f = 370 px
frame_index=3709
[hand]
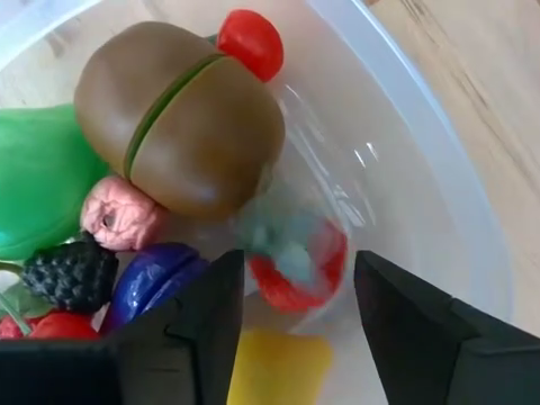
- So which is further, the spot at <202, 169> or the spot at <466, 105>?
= spot at <466, 105>
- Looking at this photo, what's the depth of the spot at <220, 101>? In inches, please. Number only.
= 4.0
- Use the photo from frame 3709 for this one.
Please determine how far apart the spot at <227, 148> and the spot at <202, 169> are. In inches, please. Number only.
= 0.4
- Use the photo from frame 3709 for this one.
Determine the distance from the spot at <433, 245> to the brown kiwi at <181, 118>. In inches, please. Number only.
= 4.1
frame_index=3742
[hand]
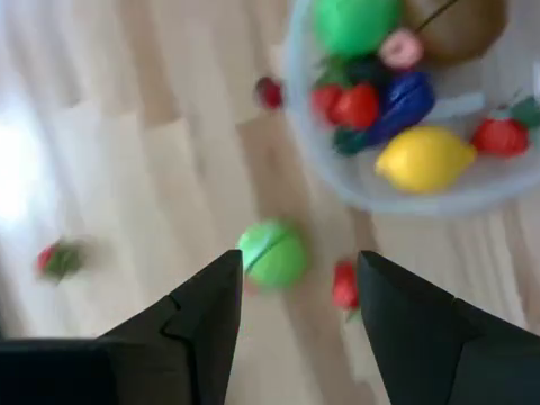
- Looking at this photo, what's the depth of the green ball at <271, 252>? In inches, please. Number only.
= 10.3
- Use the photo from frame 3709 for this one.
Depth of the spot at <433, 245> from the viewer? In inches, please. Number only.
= 5.5
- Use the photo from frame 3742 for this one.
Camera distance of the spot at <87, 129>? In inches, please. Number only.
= 13.1
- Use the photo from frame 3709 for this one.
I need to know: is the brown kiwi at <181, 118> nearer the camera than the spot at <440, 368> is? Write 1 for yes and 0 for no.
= 0
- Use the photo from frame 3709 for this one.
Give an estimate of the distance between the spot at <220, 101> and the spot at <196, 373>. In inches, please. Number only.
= 2.8
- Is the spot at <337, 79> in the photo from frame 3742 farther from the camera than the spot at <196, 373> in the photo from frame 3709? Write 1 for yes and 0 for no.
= 1
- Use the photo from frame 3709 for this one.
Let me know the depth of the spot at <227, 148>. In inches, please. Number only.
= 4.0
